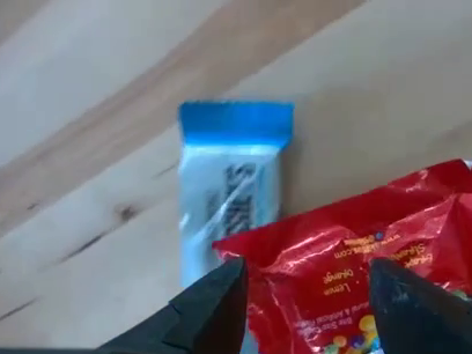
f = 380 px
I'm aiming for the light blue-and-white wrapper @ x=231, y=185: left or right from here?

Left

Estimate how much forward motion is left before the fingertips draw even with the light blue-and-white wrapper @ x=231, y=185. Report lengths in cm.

Roughly 1.4 cm

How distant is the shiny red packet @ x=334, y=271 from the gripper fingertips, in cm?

Roughly 0.6 cm

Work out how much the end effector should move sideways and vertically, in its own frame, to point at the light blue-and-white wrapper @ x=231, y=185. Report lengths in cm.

2.4 cm to the left, then 2.4 cm up

